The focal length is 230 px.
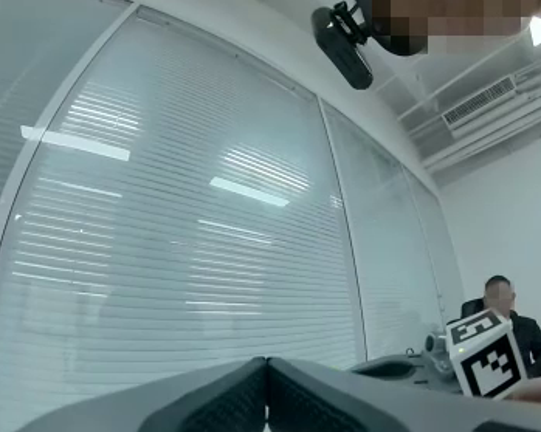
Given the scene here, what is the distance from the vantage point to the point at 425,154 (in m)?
2.729

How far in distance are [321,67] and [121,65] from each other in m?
1.509

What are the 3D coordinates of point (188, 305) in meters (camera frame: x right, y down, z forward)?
(-0.190, 0.206, 0.495)

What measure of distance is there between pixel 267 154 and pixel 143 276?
0.610 meters

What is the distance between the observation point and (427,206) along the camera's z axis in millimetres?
2040

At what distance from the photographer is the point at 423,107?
2.506m

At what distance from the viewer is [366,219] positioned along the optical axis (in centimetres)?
113.6

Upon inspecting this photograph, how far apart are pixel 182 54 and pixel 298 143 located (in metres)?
0.610

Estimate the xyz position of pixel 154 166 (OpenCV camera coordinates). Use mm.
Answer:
(-305, -136, 576)

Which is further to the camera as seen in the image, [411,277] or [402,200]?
[402,200]

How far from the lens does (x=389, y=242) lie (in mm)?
1214

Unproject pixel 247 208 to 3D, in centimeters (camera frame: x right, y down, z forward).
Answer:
(-7.1, -2.4, 71.3)

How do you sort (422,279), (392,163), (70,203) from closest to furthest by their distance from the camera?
(70,203), (422,279), (392,163)

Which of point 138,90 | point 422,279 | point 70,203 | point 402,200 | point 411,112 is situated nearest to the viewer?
point 70,203

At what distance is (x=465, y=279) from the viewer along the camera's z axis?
213.6 cm

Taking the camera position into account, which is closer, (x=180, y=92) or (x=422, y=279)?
(x=180, y=92)

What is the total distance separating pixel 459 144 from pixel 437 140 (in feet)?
1.529

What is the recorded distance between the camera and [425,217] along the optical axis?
1864mm

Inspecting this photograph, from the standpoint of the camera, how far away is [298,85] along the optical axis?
1.264 meters

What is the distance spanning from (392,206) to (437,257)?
2.692ft

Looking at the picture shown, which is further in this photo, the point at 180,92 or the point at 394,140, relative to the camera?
the point at 394,140

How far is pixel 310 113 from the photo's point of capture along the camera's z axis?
123.1 centimetres

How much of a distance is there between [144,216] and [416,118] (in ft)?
10.832
